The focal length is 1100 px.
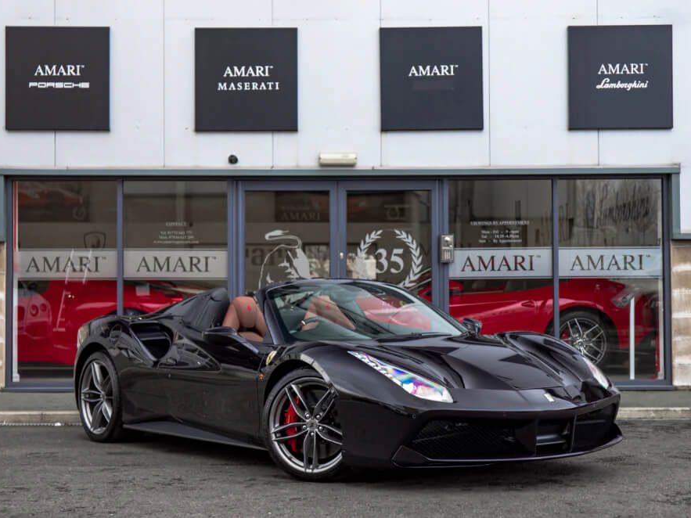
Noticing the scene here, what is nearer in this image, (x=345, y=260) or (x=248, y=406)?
(x=248, y=406)

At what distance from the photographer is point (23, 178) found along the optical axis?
1273 centimetres

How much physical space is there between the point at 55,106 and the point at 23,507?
25.7 feet

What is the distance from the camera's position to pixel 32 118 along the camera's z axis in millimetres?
12633

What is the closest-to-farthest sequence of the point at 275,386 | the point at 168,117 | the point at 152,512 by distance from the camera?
the point at 152,512
the point at 275,386
the point at 168,117

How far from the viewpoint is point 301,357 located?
252 inches

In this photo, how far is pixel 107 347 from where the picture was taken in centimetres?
842

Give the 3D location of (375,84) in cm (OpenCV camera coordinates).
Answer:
(35, -202, 1276)

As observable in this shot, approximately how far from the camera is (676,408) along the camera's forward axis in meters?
10.3

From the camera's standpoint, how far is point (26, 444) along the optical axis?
8.32 meters

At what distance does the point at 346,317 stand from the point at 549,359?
4.40ft

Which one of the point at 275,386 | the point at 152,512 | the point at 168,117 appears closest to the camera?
the point at 152,512

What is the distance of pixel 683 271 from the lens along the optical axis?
41.8 feet

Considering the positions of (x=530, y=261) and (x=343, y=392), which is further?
(x=530, y=261)

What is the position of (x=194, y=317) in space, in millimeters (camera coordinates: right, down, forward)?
(-1073, 414, 7795)

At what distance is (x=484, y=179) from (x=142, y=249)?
4077mm

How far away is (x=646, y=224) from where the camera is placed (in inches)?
508

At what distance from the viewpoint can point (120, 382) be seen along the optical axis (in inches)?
324

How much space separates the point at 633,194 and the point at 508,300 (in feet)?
6.32

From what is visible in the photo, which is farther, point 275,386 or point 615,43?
point 615,43

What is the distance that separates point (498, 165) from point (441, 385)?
713 centimetres

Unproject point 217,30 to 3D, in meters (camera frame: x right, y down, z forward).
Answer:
(-1.49, -2.67, 12.78)

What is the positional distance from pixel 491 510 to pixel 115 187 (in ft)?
27.4
